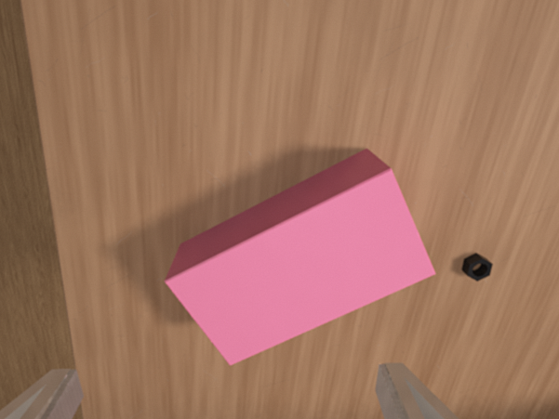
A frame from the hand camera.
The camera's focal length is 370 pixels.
- how far is the nut at 479,271 from the point at 344,233 in real life
A rough figure will do.
- My estimate is 128 mm.
- Depth order question: does the nut at 479,271 come after the point at 411,268 going away from the camera? (yes/no)
- yes
- Could you estimate how far the box at 300,258 is from the camera? A rough figure will do.
- Roughly 200 mm.
- farther from camera: the point at 453,261 or the point at 344,233?
- The point at 453,261 is further away.
